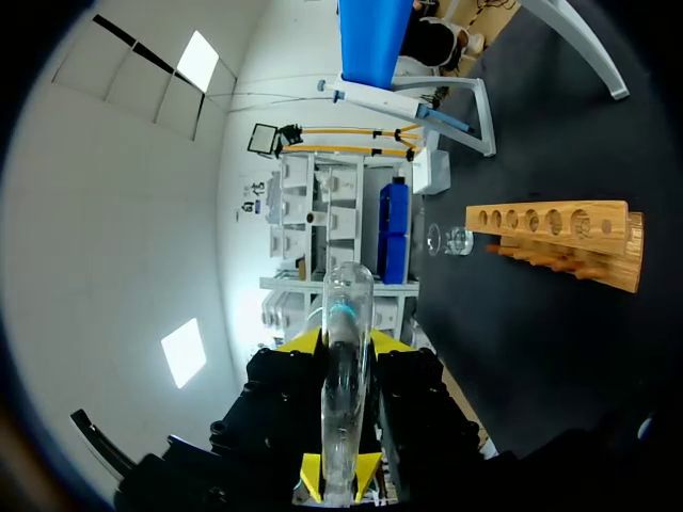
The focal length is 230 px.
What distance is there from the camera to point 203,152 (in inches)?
76.23

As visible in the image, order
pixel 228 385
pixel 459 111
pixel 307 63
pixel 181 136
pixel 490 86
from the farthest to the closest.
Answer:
pixel 228 385
pixel 307 63
pixel 181 136
pixel 459 111
pixel 490 86

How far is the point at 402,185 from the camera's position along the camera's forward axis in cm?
175.6

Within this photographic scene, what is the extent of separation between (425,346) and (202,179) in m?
2.93

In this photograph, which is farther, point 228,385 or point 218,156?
point 228,385

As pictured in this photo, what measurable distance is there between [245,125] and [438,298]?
2772 millimetres

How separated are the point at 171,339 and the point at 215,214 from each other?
1.54 meters

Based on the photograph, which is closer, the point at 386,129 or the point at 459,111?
the point at 459,111

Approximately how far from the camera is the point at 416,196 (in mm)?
2147

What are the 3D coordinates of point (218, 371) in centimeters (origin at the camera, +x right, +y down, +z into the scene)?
(-168.5, 162.0, 229.4)

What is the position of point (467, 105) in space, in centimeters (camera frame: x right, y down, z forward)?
(26.6, -31.5, 36.4)

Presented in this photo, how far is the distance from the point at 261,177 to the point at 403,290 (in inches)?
75.79

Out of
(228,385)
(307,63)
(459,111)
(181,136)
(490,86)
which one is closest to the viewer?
(490,86)

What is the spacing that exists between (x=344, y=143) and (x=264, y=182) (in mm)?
990

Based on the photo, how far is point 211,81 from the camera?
1681mm

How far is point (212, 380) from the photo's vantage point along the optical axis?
2134 millimetres

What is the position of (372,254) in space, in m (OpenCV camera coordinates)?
(0.294, 0.059, 2.452)

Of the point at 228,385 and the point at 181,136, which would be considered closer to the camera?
the point at 181,136

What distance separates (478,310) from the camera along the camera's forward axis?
1.202 ft

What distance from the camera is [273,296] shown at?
213.7cm

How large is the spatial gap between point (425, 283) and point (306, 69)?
9.396 feet

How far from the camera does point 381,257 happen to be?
2258mm

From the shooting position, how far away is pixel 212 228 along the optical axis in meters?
2.36
